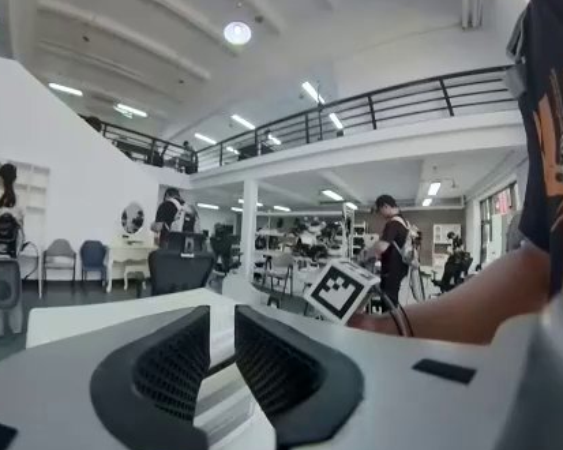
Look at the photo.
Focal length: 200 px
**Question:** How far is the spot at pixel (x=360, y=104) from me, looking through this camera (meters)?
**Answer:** The spot at pixel (x=360, y=104) sits 3.616 meters from the camera.

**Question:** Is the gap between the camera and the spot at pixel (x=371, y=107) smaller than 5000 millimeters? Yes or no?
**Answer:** yes

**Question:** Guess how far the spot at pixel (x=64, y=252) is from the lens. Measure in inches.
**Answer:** The spot at pixel (x=64, y=252) has a depth from the camera of 77.1 inches.

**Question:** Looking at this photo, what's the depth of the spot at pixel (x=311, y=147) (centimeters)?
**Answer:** The spot at pixel (x=311, y=147) appears at a camera distance of 352.0 centimeters.

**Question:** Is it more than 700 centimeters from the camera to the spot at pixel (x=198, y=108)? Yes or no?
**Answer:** no

